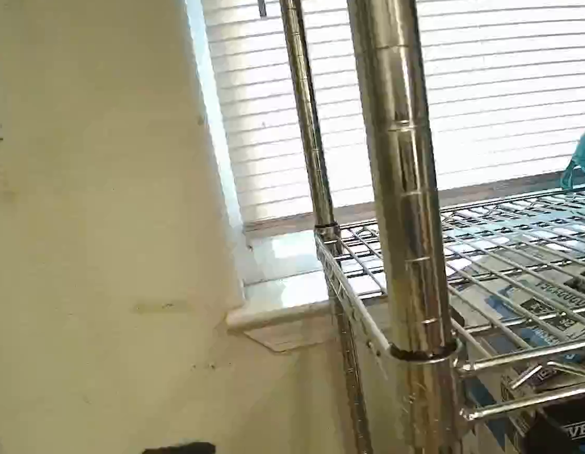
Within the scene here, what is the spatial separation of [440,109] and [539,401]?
0.648m

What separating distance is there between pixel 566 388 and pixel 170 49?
613mm

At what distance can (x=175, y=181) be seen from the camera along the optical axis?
685 millimetres

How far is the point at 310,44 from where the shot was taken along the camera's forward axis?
2.448ft

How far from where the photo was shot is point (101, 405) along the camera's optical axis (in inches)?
28.17

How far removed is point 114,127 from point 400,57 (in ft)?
1.838

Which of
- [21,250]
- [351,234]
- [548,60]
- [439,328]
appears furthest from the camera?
[548,60]

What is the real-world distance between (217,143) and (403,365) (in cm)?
55.8

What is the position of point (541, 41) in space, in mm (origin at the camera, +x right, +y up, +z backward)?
(379, 300, -770)

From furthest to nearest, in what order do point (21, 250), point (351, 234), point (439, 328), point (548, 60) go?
point (548, 60), point (21, 250), point (351, 234), point (439, 328)

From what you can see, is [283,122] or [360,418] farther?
[283,122]

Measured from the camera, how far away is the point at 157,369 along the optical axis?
0.711 metres

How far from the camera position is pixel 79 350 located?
705mm

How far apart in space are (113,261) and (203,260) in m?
0.117

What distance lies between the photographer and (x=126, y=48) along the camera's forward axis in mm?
664

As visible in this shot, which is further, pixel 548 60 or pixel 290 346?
pixel 548 60

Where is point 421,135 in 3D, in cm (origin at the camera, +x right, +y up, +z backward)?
(4.6, 3.5, -18.6)

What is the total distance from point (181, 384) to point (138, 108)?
0.371 metres

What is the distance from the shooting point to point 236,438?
726mm

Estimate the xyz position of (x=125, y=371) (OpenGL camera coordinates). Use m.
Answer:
(-0.238, -0.196, -0.710)

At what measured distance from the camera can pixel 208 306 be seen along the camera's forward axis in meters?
0.703

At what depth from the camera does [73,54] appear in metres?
0.660

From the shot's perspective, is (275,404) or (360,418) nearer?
(360,418)
